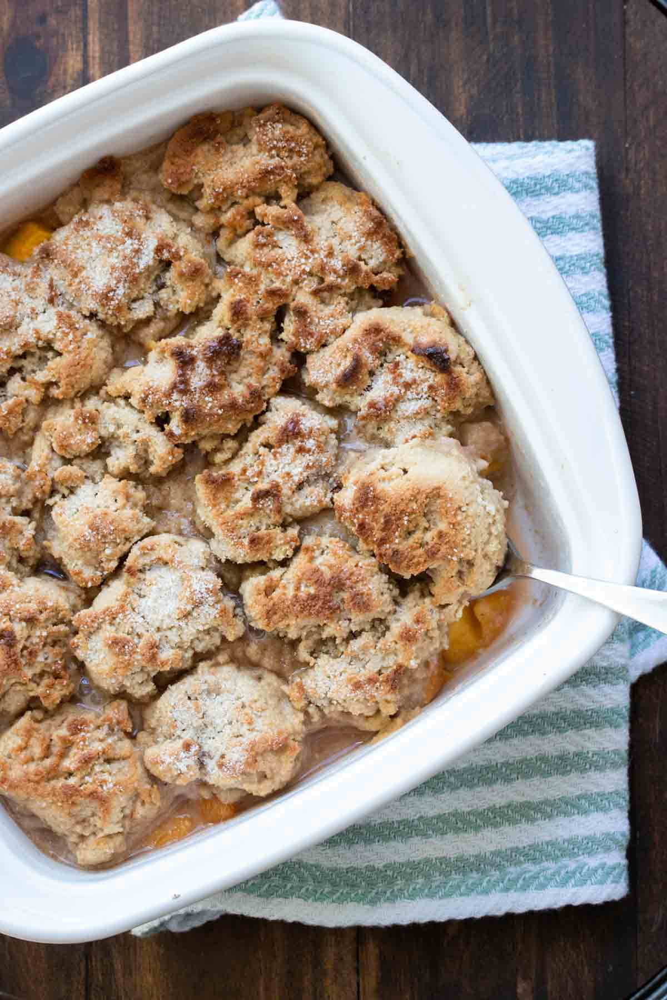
What's the distance from my viewpoint to pixel x=318, y=512? Give it in m. 0.487 meters
What's the depth to pixel x=164, y=786? Give it in m. 0.488 meters
Give the depth of the biscuit crumb located at x=400, y=374 relative to the camera. Give it in m. 0.478 meters
